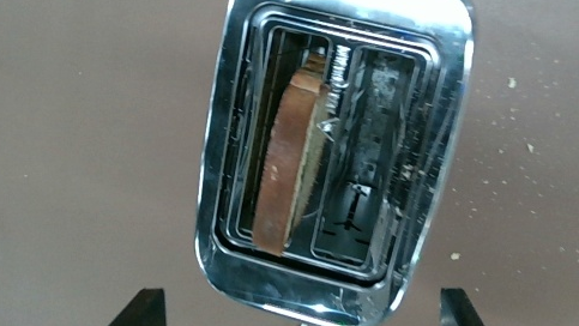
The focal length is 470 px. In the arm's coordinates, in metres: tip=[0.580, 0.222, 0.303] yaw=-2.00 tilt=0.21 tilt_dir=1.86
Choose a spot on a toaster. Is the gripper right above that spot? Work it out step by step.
Toaster: at (336, 149)
Where the gripper would land: (355, 161)
Error right in the image ≈ -0.011 m
Error up in the image ≈ 0.014 m
Image right, in the arm's axes = (cos(yaw), sin(yaw)) = (cos(-2.00), sin(-2.00)) = (-0.416, -0.909)
Image up, in the arm's axes = (-sin(yaw), cos(yaw)) = (0.909, -0.416)
Move = error right * image right + error up * image up = -0.011 * (-0.416, -0.909) + 0.014 * (0.909, -0.416) = (0.017, 0.004) m
Target = tip + move = (0.580, 0.222) + (0.017, 0.004) = (0.597, 0.226) m
Distance to move = sqrt(0.017^2 + 0.004^2) = 0.017 m
Lined up (within 0.02 m)? 0.017 < 0.02, so yes
